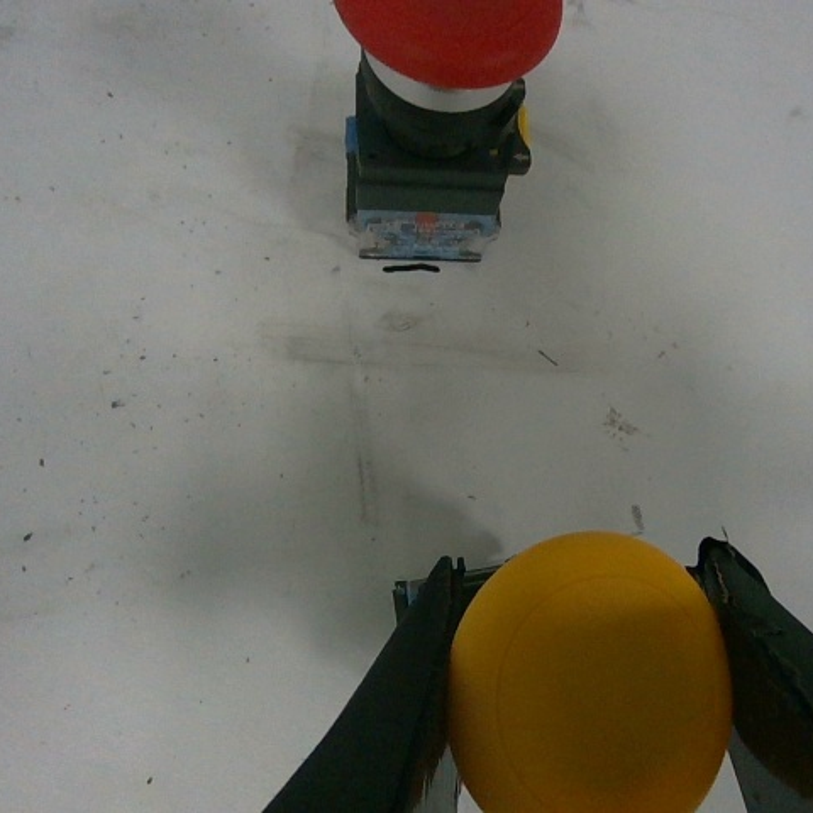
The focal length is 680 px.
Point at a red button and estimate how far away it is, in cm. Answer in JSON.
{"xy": [447, 43], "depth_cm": 11.2}
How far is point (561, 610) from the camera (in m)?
0.081
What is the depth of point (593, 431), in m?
0.179
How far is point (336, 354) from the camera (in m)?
0.172
